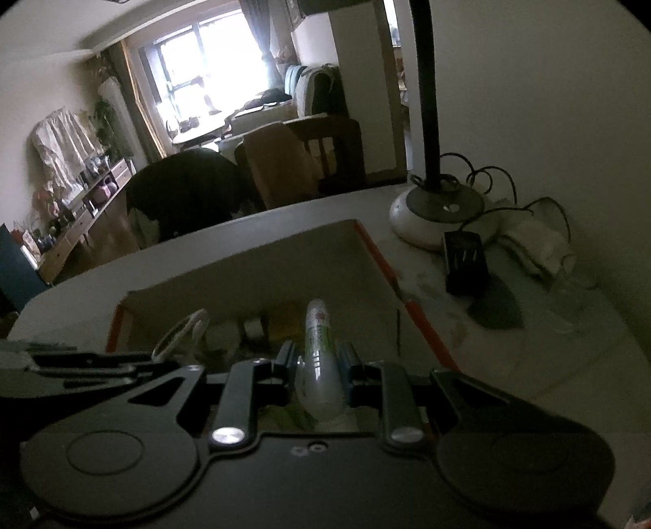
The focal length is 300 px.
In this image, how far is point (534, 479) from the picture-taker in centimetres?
3.6

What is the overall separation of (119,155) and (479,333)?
4673 millimetres

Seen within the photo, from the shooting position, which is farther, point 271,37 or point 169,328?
point 271,37

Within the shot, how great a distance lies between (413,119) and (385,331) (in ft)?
2.735

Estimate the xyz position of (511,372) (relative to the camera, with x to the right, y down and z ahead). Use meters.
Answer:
(0.187, 0.093, 0.245)

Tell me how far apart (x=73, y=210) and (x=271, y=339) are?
3372 mm

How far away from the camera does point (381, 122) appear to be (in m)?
1.781

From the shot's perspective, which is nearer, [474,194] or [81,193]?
[474,194]

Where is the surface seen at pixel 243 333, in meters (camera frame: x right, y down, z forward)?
(-0.082, 0.057, 0.305)

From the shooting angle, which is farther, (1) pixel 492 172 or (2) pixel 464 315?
(1) pixel 492 172

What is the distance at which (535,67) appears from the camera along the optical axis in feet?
1.008

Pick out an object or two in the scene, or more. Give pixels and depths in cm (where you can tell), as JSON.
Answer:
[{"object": "sunglasses", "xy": [179, 334]}, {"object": "black adapter", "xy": [466, 261], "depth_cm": 30.1}, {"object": "folded white cloth", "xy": [537, 244], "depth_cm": 33.7}, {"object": "box", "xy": [265, 261], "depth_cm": 29.6}]

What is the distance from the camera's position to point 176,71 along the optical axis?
3.282 metres

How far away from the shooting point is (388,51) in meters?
1.445

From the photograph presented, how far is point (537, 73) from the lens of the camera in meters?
0.310

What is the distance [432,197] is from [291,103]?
2.203 meters

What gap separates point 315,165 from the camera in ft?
3.356

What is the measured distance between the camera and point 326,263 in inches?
12.35
